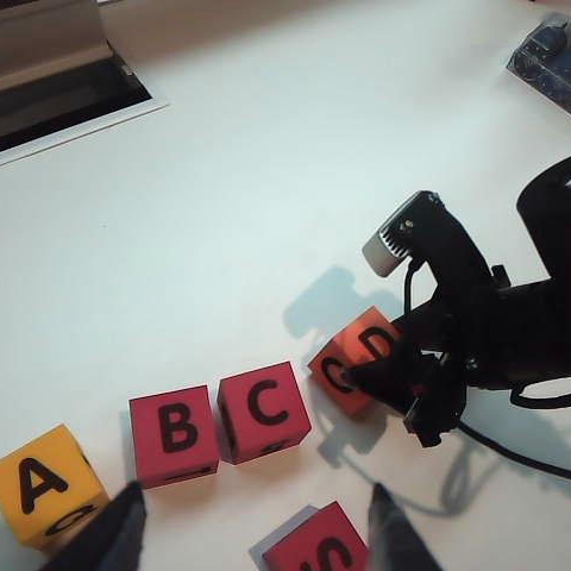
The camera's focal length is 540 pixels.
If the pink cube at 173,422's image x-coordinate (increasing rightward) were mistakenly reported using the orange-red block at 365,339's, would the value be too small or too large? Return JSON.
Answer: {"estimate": "too large"}
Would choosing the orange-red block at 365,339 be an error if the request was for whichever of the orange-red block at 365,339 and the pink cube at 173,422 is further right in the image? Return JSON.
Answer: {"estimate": "no"}
